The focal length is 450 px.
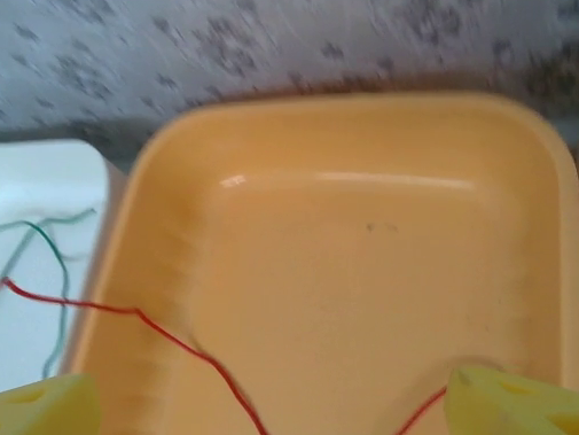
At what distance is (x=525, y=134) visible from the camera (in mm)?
211

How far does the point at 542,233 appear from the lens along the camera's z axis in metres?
0.214

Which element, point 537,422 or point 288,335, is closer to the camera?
point 537,422

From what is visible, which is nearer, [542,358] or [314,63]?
[542,358]

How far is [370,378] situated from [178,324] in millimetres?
135

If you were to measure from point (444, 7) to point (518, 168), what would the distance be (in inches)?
3.41

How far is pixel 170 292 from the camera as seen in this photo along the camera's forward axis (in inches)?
12.25

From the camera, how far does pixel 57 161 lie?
1.118 feet

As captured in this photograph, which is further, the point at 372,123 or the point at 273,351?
the point at 273,351

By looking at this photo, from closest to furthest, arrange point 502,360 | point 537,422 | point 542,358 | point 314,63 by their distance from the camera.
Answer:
point 537,422, point 542,358, point 502,360, point 314,63

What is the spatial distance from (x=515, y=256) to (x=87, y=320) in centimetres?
24.6

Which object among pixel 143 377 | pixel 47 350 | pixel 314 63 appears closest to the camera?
pixel 314 63

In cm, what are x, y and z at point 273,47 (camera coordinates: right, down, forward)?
(-0.9, -9.8, 25.8)

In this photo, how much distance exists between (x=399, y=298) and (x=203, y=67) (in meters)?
0.187

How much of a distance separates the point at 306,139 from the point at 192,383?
178 mm

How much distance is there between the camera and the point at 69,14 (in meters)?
0.246

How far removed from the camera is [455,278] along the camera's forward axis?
261 mm

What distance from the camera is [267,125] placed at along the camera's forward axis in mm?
277

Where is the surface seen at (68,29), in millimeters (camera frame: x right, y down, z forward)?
(-131, -111, 257)

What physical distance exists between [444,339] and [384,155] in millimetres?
112

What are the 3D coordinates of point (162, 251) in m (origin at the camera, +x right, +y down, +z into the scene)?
(-0.089, 0.024, 0.309)

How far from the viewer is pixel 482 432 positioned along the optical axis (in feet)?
0.267

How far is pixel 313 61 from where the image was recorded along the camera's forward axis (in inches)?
10.48
